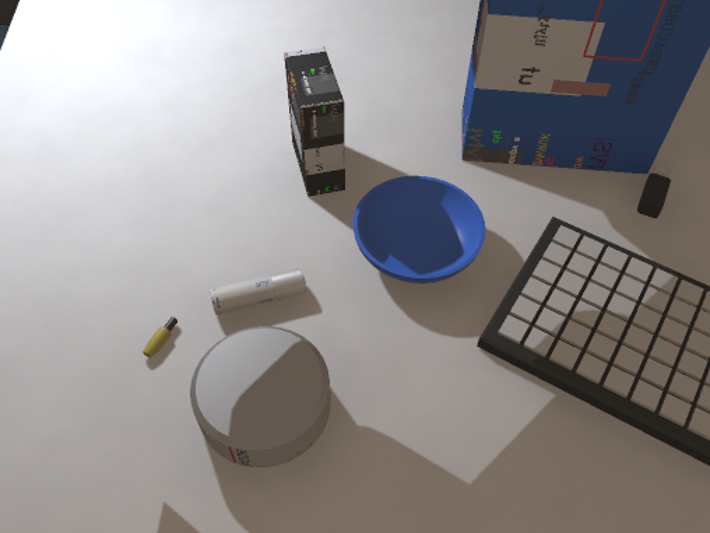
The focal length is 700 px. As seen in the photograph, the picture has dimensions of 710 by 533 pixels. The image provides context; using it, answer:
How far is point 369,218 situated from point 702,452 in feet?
0.911

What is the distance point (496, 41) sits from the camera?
0.498m

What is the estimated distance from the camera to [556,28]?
48.5 centimetres

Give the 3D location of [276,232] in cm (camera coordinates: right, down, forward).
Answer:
(-6.0, -2.6, 54.6)

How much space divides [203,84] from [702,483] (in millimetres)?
513

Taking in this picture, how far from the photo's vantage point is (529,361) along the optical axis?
0.464m

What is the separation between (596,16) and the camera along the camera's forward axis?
0.474 meters

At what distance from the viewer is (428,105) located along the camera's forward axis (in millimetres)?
634

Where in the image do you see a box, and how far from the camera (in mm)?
[316, 121], 507 mm

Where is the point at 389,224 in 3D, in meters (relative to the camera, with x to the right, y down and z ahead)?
(0.027, -0.032, 0.545)

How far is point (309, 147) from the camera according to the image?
52.6 cm

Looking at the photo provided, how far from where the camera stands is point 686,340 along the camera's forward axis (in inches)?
18.62

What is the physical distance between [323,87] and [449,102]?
0.170m

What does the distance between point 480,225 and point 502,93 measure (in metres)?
0.104

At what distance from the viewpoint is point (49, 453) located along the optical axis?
44.1 cm

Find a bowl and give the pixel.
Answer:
(418, 228)
